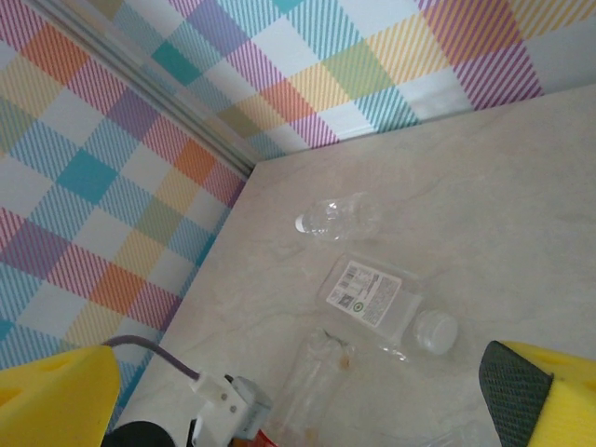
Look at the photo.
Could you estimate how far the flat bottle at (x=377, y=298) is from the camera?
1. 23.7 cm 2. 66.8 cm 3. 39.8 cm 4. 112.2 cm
3
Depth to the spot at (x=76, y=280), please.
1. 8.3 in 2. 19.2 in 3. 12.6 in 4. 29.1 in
4
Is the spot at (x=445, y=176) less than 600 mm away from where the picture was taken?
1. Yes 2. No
1
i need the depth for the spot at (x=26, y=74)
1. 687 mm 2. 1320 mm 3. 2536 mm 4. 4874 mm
1
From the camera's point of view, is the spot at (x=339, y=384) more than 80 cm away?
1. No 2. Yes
1
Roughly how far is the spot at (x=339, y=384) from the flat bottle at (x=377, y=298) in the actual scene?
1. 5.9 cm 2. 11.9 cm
2
